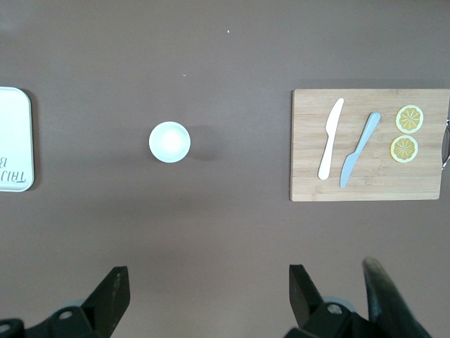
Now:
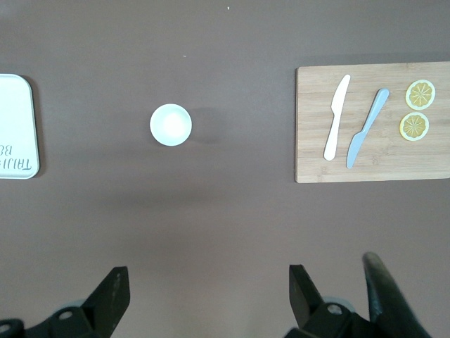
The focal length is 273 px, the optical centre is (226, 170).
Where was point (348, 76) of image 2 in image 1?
[341, 99]
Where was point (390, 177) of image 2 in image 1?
[382, 197]
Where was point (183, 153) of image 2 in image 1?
[181, 169]
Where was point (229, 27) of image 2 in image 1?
[229, 50]
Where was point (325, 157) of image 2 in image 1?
[319, 176]
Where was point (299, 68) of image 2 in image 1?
[295, 90]
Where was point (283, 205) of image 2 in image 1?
[277, 222]
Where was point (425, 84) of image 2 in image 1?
[413, 109]
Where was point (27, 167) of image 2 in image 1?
[21, 180]
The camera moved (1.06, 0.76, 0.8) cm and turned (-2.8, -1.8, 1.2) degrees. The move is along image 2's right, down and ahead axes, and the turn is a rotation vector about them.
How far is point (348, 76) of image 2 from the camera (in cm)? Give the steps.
Match in image 1: (341, 99)
Lens distortion: small
Without the rotation = (341, 99) rotated by (2.8, 1.8, -1.2) degrees = (351, 81)
Disparity in y = 81 - 76 = 5 px, too small to triangulate
Depth by eye: about 53.6 cm
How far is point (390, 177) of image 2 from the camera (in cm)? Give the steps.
Match in image 1: (382, 197)
Lens distortion: small
Without the rotation = (382, 197) rotated by (2.8, 1.8, -1.2) degrees = (393, 181)
Disparity in y = 181 - 177 = 4 px, too small to triangulate
Depth by eye: about 57.4 cm
